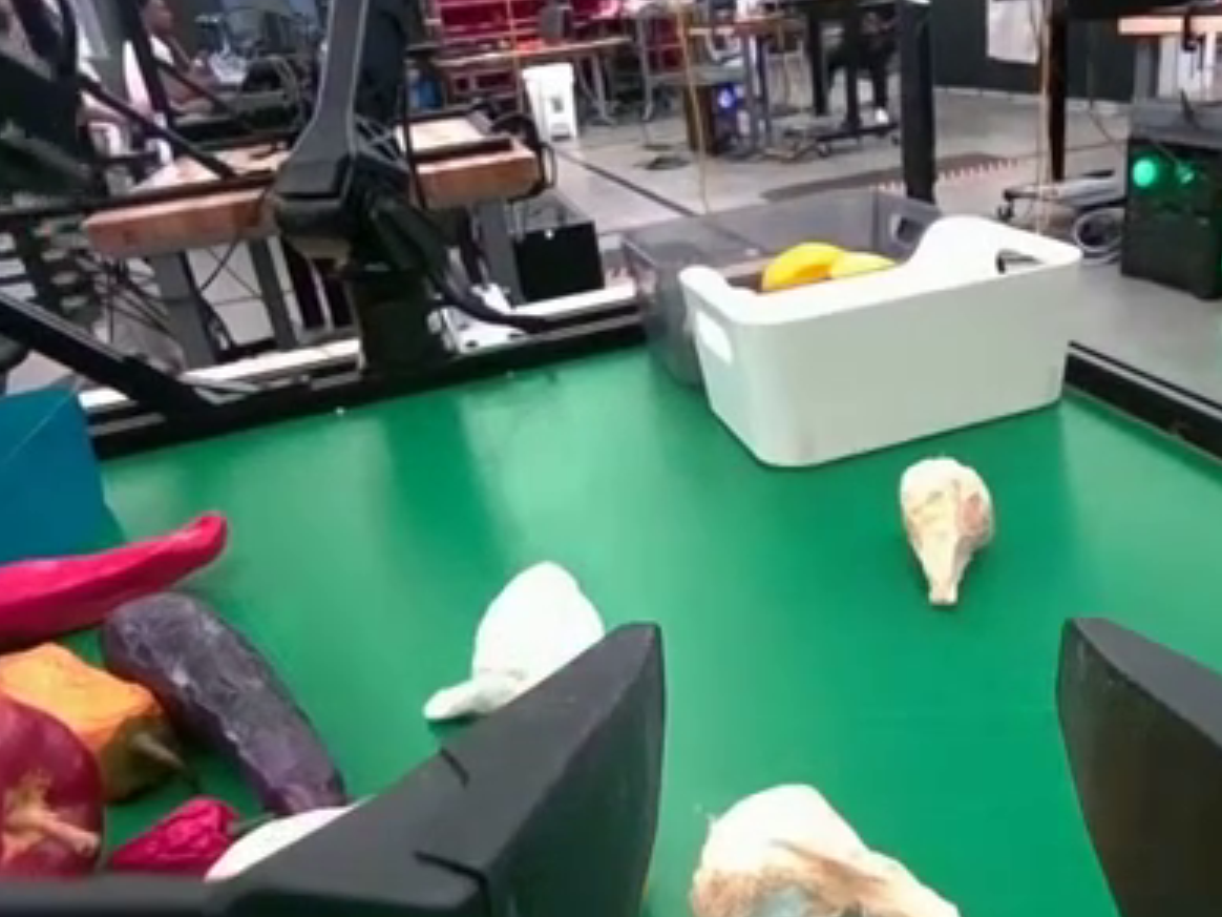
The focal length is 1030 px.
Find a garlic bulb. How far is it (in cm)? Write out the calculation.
Pixel: (795, 880)
Edges: (694, 878), (921, 885)
Apparent span = √((921 − 694)² + (885 − 878)²) = 227 px
Actual span ≈ 5.7 cm
Distance = focal length × actual span / apparent span = 1030 × 5.7 / 227 = 25.9 cm
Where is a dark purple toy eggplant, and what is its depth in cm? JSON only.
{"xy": [171, 644], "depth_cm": 36.0}
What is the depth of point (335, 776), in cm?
32.7
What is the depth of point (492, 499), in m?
0.541
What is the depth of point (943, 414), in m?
0.546
